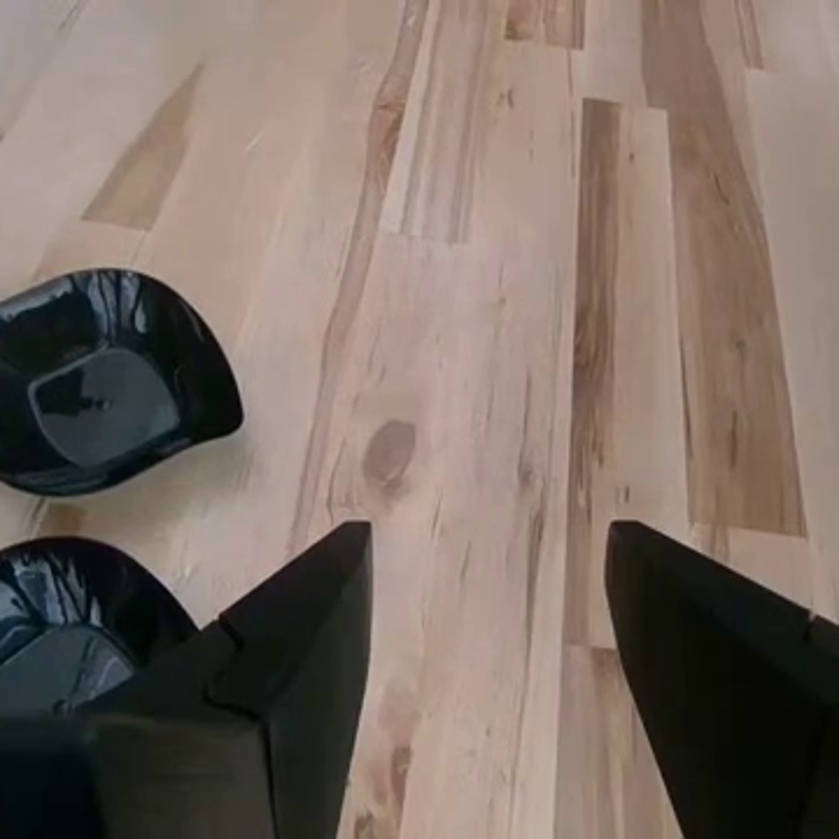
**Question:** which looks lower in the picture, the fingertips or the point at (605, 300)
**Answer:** the fingertips

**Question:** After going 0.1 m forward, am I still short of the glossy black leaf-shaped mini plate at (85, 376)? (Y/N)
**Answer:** Y

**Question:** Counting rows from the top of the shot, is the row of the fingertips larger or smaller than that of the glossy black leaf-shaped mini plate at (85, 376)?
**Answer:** larger

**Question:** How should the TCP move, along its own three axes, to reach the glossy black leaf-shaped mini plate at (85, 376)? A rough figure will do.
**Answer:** left: 0.14 m; down: 0.03 m; forward: 0.17 m

